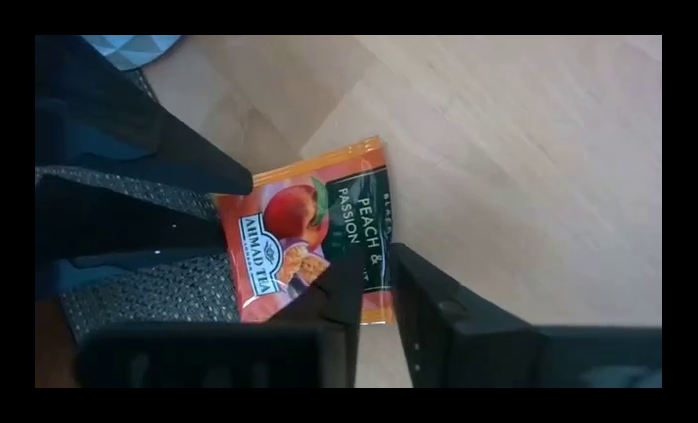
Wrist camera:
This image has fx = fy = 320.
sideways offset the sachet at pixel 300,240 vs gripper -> 3 centimeters to the left
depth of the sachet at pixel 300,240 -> 12 centimeters
